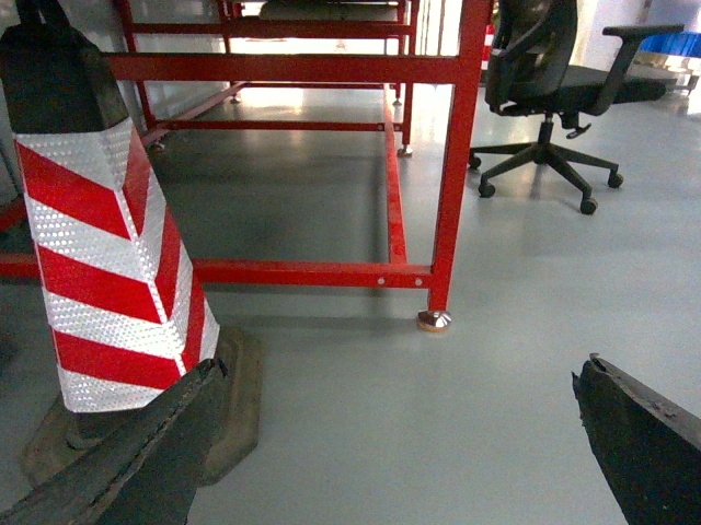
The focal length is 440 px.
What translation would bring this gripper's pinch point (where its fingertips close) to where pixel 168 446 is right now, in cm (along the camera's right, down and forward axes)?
(-4.3, 0.9, -2.2)

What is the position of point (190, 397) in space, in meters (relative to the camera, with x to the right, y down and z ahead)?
(-0.033, 0.025, 0.086)

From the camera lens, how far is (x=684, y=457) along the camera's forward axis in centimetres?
6.9

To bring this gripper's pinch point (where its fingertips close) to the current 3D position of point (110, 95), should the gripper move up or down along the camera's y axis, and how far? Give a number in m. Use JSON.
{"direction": "up", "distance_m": 0.251}

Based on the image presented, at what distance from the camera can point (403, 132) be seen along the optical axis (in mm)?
2113

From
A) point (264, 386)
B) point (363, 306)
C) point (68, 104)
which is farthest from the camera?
point (363, 306)

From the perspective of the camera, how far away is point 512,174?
1.95 meters

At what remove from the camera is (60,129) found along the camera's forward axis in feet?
1.70

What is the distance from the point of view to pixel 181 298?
696 millimetres

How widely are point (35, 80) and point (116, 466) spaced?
59.4 centimetres

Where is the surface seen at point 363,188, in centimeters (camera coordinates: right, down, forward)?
(2.3, -34.2, 177.4)

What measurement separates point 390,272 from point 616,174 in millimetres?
1367

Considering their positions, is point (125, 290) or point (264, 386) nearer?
point (125, 290)

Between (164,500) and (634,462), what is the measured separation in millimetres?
86

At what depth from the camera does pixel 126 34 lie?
6.310 feet

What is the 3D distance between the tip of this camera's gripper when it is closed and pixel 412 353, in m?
0.87

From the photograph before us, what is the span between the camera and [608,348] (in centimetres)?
96.4

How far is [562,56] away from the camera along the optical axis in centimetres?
140.5

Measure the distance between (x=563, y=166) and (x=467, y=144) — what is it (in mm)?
1059

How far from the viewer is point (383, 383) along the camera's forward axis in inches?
34.45

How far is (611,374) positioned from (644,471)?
0.72 inches

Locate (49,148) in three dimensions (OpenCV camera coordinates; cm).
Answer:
(-36.9, -15.1, 52.3)

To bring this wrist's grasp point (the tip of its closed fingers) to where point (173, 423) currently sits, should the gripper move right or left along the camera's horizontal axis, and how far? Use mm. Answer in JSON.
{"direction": "left", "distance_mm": 43}

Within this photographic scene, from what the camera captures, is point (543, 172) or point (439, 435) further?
point (543, 172)

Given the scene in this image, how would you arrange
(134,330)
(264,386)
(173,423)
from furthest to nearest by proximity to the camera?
(264,386)
(134,330)
(173,423)

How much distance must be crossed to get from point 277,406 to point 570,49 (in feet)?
4.62

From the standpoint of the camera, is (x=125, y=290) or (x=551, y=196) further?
(x=551, y=196)
